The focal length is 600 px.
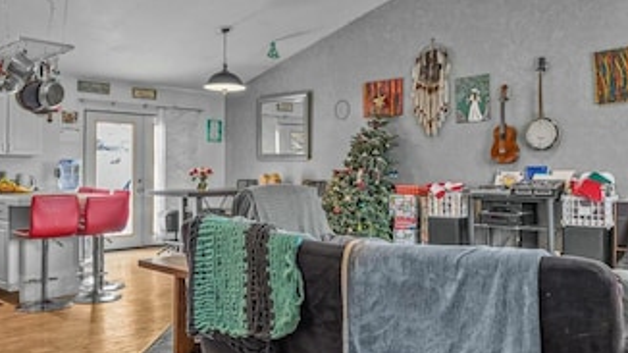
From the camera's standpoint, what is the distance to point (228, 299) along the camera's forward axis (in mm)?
2682

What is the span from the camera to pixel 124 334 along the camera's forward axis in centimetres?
409

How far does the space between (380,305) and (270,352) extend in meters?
0.66

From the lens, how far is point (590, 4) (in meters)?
5.41

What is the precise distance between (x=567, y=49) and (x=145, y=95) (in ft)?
18.3

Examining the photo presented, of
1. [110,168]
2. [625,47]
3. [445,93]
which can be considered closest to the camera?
[625,47]

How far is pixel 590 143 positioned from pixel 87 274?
5.13m

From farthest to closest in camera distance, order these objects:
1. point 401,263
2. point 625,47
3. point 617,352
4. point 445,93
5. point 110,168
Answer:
point 110,168
point 445,93
point 625,47
point 401,263
point 617,352

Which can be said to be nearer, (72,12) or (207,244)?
(207,244)

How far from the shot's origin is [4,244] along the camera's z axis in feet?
17.2

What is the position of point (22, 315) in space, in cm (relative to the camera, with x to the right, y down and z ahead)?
(-225, 107, 462)

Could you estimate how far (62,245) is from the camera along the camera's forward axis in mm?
5281

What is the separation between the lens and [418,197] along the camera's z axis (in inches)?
254

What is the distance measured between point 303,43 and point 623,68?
12.9 feet

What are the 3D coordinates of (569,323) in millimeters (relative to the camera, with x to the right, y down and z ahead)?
(754, 432, 1754)

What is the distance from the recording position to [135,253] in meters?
7.98

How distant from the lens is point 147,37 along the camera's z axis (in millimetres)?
6712

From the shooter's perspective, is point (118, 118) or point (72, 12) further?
point (118, 118)

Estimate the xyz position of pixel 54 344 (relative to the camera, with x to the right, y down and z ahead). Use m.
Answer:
(-1.67, 1.08, 3.87)

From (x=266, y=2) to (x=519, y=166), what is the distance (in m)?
3.14

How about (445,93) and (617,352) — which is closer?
(617,352)

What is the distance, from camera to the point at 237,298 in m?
2.63

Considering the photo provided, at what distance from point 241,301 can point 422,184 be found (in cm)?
442
